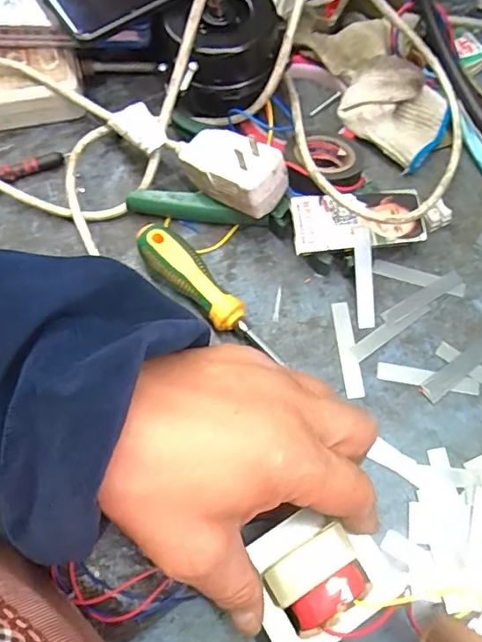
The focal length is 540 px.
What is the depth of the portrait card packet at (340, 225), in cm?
35.9
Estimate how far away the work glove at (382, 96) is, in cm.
41.4
